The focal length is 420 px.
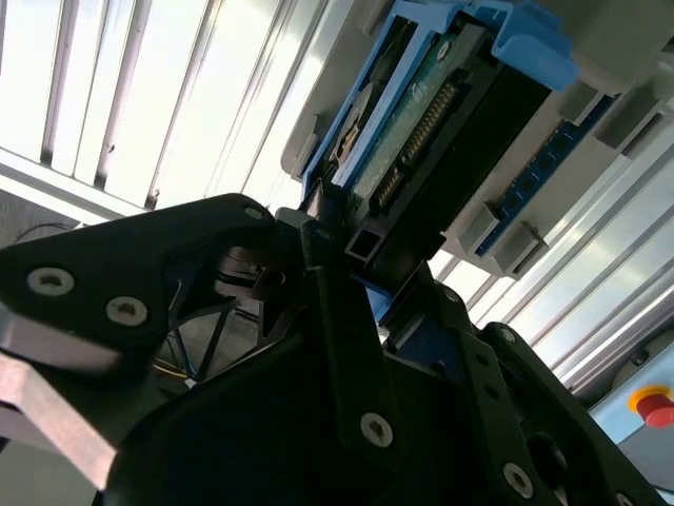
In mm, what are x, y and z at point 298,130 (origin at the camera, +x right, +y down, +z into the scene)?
(-25, -83, 289)

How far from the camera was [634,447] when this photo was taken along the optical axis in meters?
0.418

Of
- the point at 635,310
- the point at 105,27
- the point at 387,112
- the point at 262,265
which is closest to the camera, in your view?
the point at 262,265

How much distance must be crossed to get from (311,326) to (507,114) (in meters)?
0.063

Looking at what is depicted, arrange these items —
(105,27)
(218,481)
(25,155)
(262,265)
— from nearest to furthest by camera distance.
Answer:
(218,481) < (262,265) < (105,27) < (25,155)

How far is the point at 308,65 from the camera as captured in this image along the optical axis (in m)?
0.273

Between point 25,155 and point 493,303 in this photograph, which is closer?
point 25,155

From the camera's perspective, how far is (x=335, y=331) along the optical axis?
80mm

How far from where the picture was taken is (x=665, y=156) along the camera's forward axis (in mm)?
298

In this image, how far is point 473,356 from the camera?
9.4cm

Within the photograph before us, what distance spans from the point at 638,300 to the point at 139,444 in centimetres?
43.0

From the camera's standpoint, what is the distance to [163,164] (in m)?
0.313

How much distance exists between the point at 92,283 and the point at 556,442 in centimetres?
10.1

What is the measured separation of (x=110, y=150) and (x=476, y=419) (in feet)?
1.052

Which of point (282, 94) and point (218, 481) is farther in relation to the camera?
point (282, 94)

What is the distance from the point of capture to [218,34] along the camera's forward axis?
0.867ft

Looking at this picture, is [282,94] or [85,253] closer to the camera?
[85,253]

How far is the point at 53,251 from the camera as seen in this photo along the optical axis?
0.231ft

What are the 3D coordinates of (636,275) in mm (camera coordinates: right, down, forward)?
(257, 21, 352)

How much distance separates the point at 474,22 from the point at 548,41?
0.080 feet

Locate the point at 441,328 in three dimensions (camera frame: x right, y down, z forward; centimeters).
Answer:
(2.7, 2.0, 10.7)

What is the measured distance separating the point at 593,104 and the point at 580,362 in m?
0.266

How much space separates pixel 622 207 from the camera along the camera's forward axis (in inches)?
12.57
